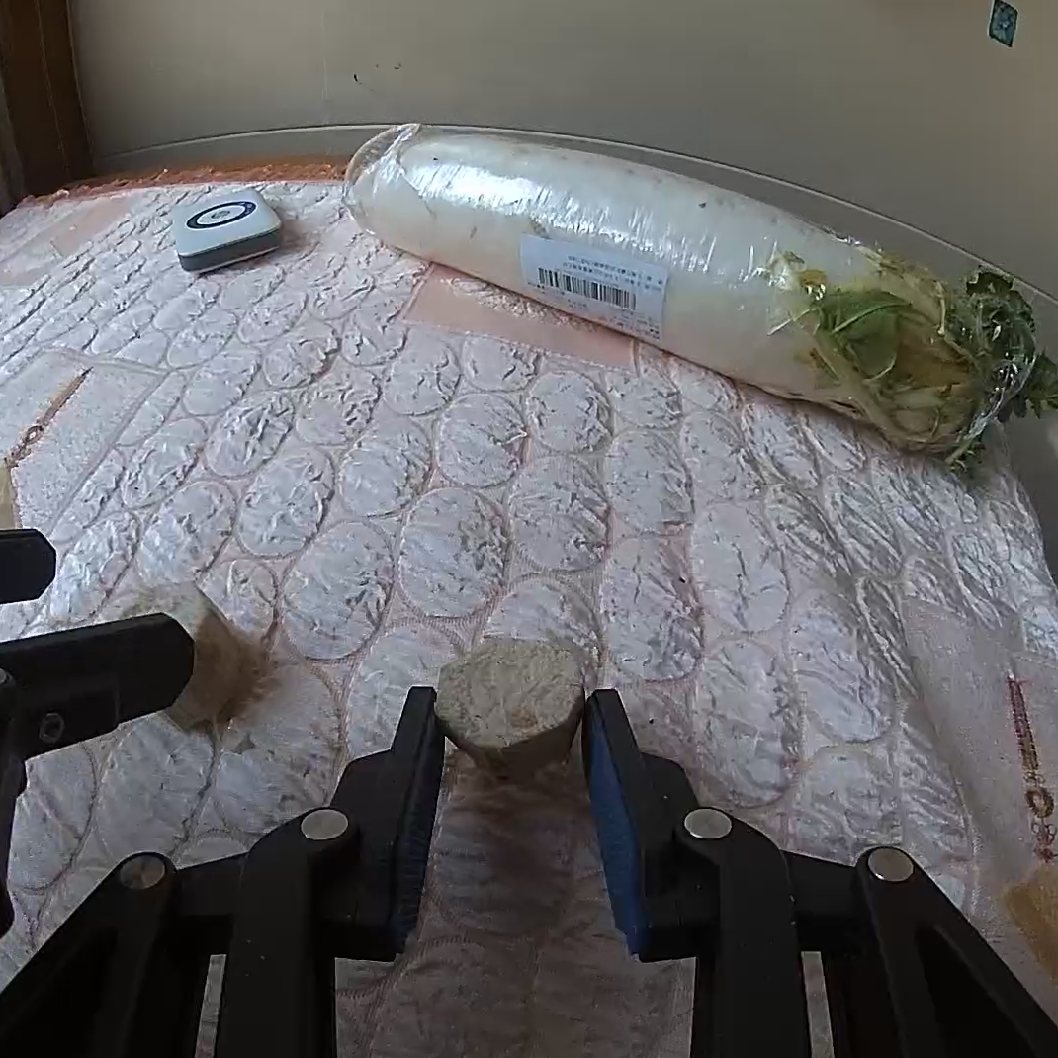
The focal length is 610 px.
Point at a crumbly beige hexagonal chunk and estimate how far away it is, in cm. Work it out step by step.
Location: (509, 702)
Edges: (436, 700), (580, 715)
Apparent size = sqrt((580 - 436)**2 + (715 - 700)**2) = 145 px
True size ~ 2.7 cm
Depth = focal length * true size / apparent size = 610 * 2.7 / 145 = 11.4 cm
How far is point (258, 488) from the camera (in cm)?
18.2
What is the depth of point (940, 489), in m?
0.190
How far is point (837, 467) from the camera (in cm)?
19.8
